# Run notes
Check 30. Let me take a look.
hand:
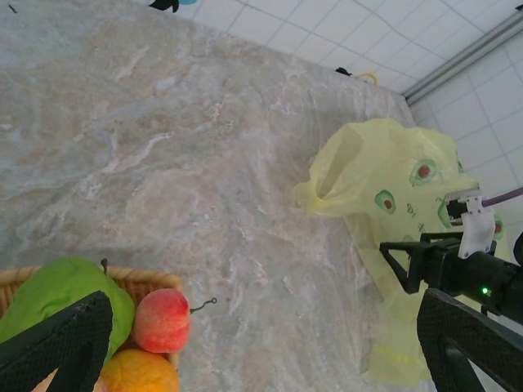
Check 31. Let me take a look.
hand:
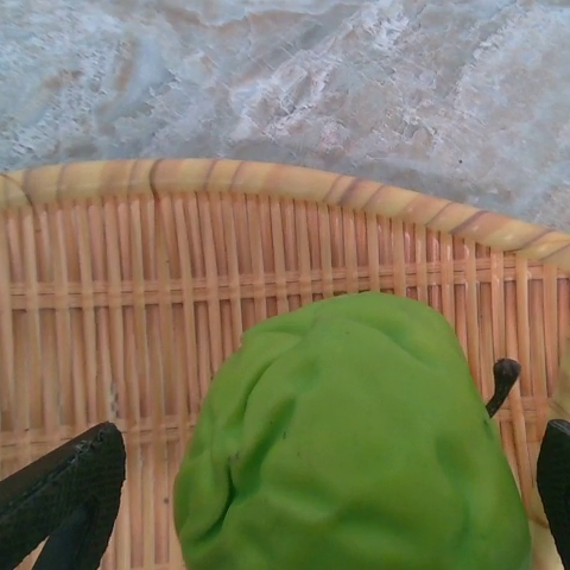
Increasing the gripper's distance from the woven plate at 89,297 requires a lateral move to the right.
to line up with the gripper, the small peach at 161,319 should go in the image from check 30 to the right.
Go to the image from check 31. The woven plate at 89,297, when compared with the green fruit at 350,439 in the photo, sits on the left.
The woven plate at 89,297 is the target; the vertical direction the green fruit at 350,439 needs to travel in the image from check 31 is up.
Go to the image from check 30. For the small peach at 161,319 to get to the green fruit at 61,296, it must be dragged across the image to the left.
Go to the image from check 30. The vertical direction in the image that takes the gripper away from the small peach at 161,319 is up.
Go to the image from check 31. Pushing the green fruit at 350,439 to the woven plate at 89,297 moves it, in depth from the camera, farther
